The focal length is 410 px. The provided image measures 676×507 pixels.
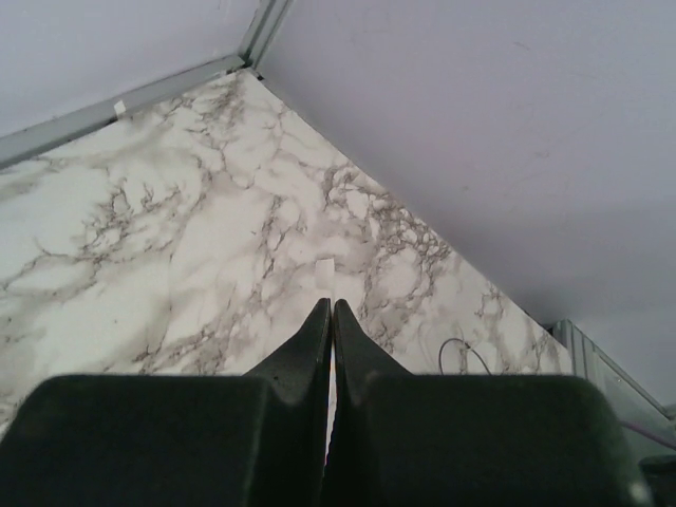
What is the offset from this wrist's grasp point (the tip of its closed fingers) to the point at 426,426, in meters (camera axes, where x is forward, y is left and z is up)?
(-0.118, -0.013, 0.005)

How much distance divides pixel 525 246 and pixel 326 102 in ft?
1.377

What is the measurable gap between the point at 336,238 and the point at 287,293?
12.0 centimetres

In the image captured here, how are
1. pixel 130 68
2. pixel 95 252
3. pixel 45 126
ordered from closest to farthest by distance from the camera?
pixel 95 252
pixel 45 126
pixel 130 68

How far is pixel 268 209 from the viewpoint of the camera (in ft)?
1.606

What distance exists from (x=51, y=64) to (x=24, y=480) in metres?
0.456

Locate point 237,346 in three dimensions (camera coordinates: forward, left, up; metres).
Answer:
(0.374, 0.091, -0.083)

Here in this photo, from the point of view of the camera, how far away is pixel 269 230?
473 millimetres

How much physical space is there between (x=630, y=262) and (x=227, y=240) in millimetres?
633

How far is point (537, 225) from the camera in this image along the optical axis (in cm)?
68.4

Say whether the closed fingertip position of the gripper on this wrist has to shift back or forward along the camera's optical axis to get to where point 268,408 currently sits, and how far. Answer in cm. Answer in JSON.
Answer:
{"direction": "back", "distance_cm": 11.3}

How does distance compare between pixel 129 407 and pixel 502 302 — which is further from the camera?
pixel 502 302

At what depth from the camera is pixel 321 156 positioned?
1.999 feet

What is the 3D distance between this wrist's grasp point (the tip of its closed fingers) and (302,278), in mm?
313

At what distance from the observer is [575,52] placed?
0.532 metres

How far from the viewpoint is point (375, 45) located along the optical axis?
616 mm

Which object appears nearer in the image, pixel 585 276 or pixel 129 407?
pixel 129 407

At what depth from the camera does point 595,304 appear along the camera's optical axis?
2.392 ft

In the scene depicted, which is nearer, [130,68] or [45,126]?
[45,126]

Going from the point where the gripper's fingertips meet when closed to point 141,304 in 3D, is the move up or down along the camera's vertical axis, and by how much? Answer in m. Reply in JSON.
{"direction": "down", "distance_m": 0.024}

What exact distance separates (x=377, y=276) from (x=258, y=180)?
19.2cm

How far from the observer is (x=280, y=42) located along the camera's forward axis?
666 mm

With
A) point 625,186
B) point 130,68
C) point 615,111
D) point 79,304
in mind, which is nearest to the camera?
point 79,304

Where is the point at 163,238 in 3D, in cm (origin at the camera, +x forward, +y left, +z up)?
(39.1, 16.6, 1.6)

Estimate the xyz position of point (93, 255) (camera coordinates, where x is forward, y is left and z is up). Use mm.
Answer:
(346, 206, 0)

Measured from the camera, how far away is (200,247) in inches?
16.09

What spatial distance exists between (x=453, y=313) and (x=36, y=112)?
21.02 inches
